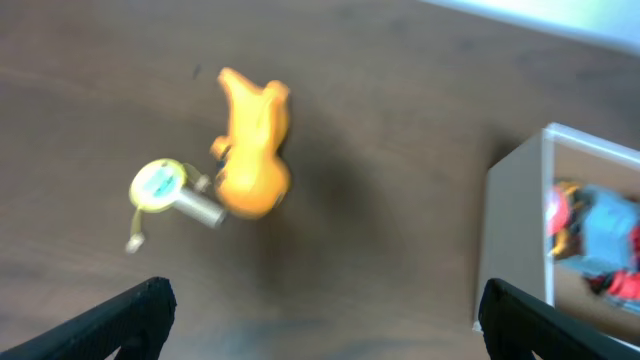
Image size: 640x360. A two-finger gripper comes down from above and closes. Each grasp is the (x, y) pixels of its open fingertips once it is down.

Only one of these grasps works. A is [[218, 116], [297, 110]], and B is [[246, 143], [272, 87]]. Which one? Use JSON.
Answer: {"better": "A", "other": "finger_hits_object"}

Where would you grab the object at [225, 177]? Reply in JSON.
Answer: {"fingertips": [[215, 143], [292, 141]]}

